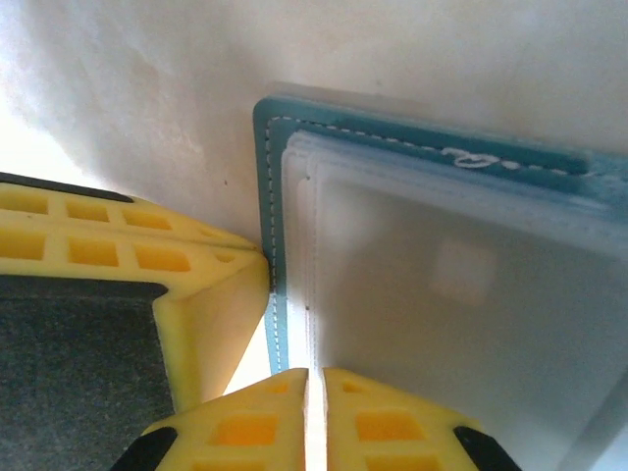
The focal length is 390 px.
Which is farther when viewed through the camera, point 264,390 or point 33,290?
point 264,390

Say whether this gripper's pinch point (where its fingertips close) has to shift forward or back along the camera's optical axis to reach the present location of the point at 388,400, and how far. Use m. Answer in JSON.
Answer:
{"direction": "back", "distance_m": 0.021}

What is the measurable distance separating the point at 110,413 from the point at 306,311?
0.05m

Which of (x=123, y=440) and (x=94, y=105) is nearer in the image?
(x=123, y=440)

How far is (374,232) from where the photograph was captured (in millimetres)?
72

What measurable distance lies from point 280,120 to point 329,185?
0.02 m

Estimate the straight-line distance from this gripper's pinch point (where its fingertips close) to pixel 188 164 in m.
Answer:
0.07

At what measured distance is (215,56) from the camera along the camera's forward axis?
0.08m

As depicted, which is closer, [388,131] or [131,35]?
[388,131]

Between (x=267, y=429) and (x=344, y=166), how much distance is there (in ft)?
0.16

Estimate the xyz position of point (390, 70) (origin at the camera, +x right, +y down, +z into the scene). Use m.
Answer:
(0.012, -0.028, 0.063)

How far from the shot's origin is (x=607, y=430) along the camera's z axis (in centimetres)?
6.4

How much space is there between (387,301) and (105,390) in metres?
0.05

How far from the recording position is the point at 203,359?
0.07 m

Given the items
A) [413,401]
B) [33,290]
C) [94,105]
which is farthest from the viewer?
[94,105]

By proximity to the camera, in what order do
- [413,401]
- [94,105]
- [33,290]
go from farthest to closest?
[94,105], [413,401], [33,290]

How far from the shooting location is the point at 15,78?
0.13 meters

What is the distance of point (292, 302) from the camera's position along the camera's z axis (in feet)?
0.32

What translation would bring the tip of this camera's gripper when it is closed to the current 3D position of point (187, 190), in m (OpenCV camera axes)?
(-0.036, -0.049, 0.015)

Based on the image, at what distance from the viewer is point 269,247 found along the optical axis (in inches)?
3.74

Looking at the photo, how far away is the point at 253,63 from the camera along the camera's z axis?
0.08 m

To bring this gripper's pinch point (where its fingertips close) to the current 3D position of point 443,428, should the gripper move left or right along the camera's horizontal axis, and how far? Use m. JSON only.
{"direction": "right", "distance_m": 0.020}

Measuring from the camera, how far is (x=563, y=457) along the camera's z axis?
0.07 m

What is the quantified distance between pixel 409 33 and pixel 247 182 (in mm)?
50

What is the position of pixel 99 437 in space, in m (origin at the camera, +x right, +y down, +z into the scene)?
(-0.036, 0.033, 0.065)

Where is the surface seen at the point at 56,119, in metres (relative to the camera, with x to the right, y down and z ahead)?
(-0.088, -0.041, 0.131)
